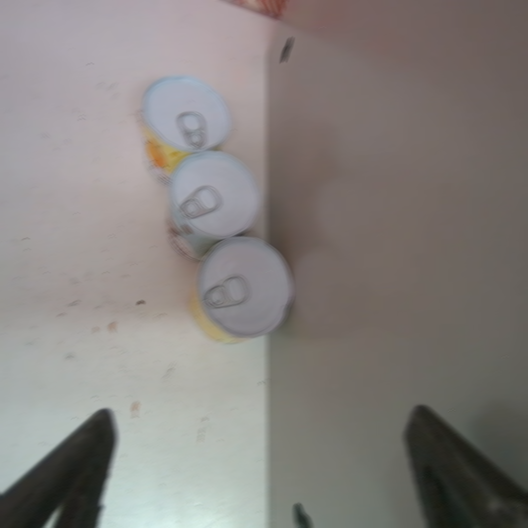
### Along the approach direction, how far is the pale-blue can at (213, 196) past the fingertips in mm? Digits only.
178

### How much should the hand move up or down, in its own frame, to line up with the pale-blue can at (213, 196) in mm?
22 up

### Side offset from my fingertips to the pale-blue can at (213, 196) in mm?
34 left

